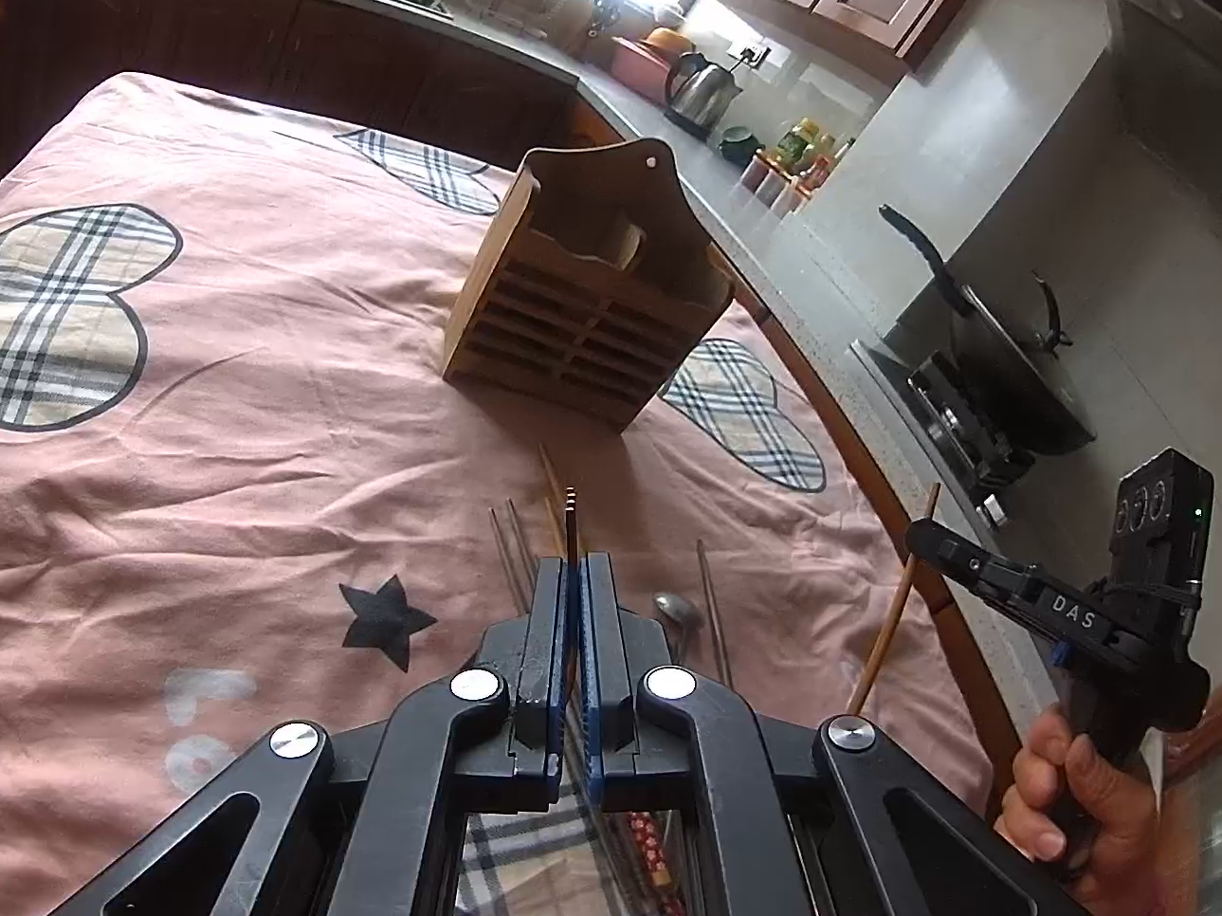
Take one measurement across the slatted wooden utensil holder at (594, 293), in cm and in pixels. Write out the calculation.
Real size ≈ 19.0 cm
Opposite edges: (549, 402), (663, 143)
Size in the image = √((663 - 549)² + (402 - 143)²) = 283 px
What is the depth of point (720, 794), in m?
0.058
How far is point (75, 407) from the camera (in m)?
0.211
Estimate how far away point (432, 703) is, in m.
0.075
